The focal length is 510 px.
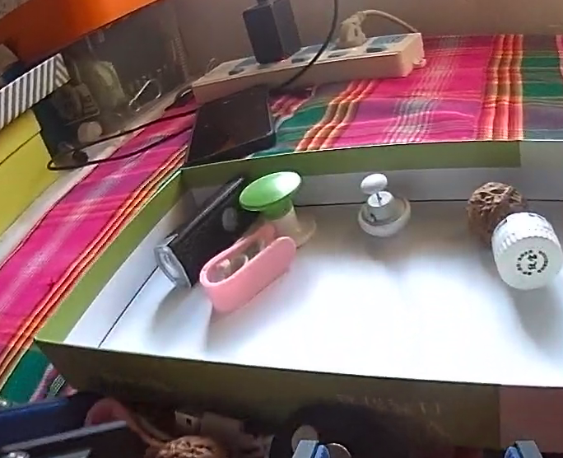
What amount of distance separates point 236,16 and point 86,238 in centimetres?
42.4

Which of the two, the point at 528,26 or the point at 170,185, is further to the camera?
the point at 528,26

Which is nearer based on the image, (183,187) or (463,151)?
(463,151)

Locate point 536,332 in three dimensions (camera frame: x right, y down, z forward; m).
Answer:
(0.094, 0.037, 0.168)

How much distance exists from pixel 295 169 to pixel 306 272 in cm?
6.8

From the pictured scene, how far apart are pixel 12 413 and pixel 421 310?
0.17 m

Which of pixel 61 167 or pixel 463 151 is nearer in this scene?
pixel 463 151

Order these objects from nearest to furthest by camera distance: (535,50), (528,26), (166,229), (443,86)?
(166,229) < (443,86) < (535,50) < (528,26)

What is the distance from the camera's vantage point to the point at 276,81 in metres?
0.52

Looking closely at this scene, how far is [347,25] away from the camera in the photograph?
498mm

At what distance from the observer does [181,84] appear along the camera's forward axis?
2.360ft

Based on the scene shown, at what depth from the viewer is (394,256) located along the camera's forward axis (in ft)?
0.76

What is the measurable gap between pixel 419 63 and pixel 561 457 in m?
0.42

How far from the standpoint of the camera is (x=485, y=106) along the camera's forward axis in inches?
13.78

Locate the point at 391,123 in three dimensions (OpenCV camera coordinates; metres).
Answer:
(0.078, -0.080, 0.367)

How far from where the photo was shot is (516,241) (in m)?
0.18

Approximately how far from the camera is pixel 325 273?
0.24 metres

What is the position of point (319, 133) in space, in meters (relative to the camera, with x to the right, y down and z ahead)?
(0.027, -0.073, 0.380)

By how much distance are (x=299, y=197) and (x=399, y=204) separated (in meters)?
0.07

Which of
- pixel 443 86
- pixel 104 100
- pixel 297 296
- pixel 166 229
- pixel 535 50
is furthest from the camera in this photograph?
pixel 104 100

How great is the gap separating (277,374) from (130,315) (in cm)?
14.1

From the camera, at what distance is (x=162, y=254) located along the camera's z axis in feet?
0.86

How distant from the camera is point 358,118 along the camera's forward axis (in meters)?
0.39
